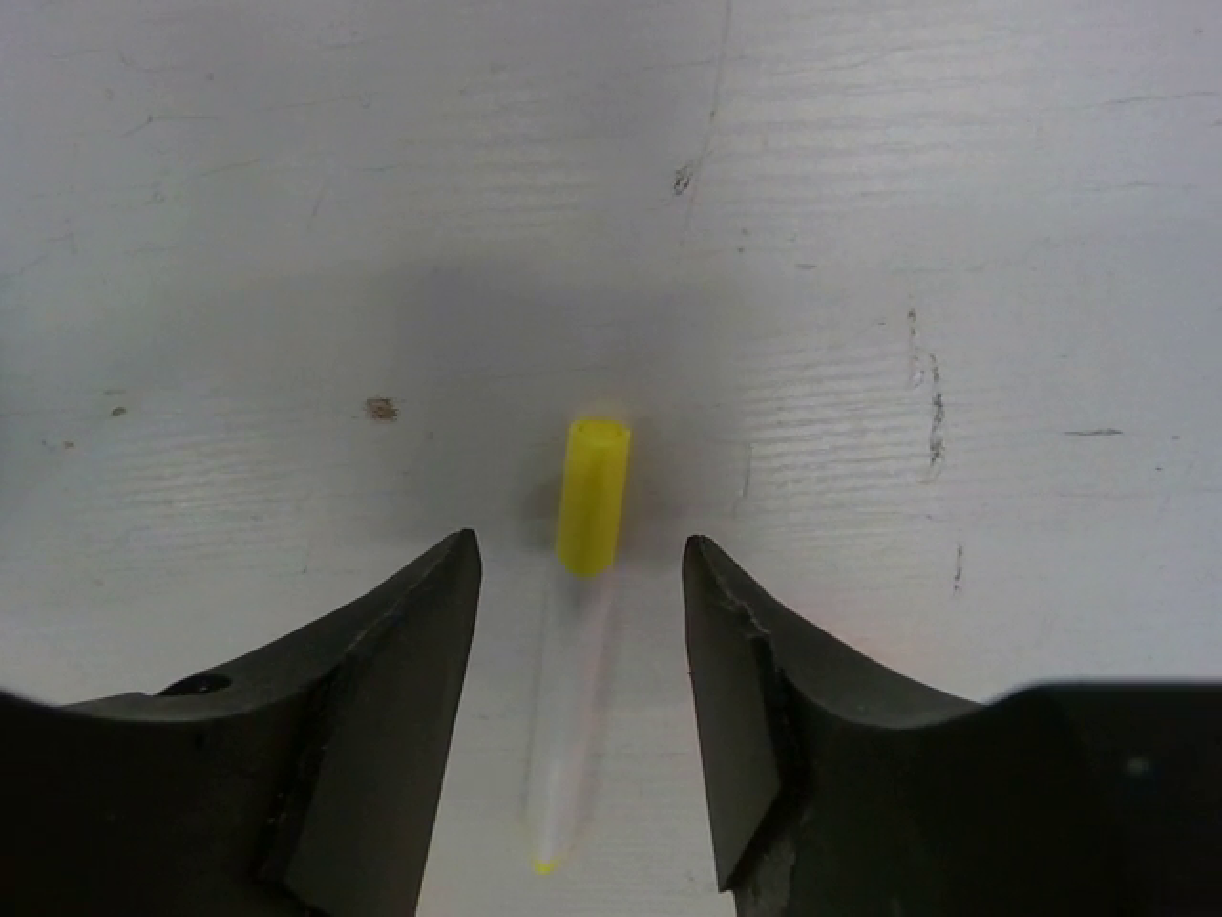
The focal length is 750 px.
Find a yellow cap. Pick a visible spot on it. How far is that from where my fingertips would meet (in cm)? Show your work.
Where the fingertips would meet: pixel (579, 553), depth ≈ 14.9 cm
Yellow cap: pixel (596, 463), depth ≈ 14.9 cm
Ahead = object depth - fingertip depth = 14.9 - 14.9 = 0.0 cm
Right of the fingertips ≈ 0.3 cm
Down from the fingertips ≈ -1.8 cm
Distance = sqrt(ahead^2 + right^2 + down^2) = sqrt(0.0^2 + 0.3^2 + (-1.8)^2) = 1.8 cm
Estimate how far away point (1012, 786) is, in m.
0.036
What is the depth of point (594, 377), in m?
0.148
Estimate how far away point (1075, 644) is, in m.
0.171
